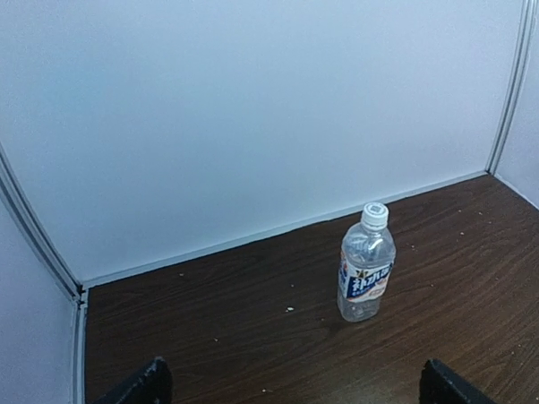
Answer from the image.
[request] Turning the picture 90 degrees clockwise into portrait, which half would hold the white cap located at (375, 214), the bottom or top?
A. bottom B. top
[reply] A. bottom
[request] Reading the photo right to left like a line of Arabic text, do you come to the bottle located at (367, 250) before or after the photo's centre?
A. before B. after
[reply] A. before
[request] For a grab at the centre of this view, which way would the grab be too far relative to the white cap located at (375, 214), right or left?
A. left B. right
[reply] A. left
